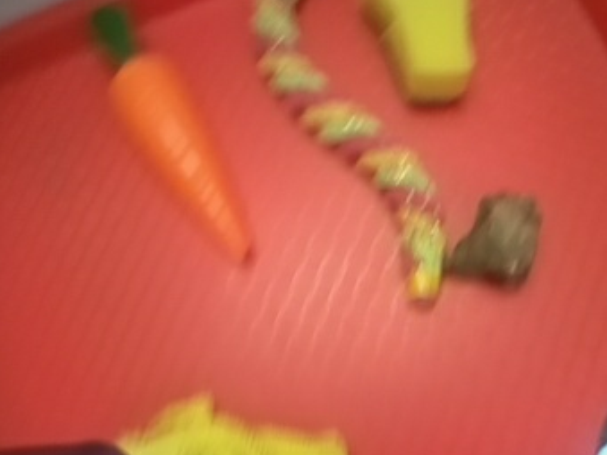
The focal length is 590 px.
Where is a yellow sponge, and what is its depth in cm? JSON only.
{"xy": [421, 31], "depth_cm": 23.5}
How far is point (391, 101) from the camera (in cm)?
25.9
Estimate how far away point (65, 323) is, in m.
0.239
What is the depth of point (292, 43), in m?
0.254
